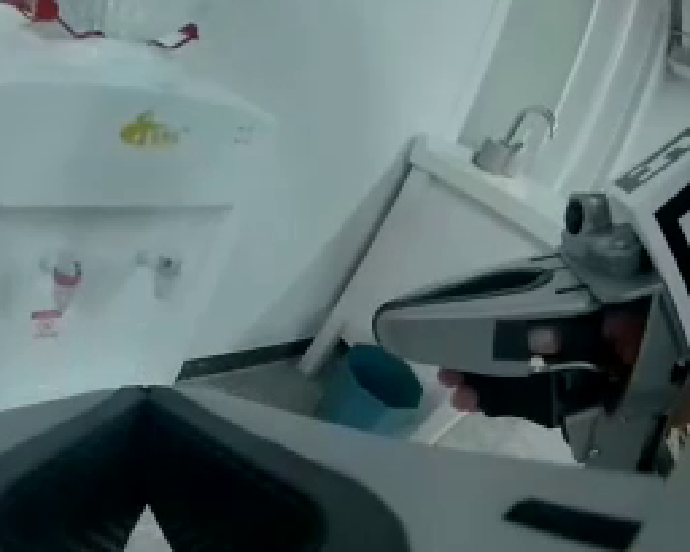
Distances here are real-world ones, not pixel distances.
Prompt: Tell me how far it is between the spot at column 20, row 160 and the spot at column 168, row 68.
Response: about 18.3cm

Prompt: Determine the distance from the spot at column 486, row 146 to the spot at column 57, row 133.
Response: about 135.7cm

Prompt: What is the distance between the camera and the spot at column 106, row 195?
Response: about 28.0cm

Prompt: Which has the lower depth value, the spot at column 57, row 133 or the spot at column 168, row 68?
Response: the spot at column 57, row 133

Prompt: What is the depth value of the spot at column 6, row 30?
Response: about 23.7cm

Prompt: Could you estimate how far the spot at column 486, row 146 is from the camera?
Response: about 136.6cm

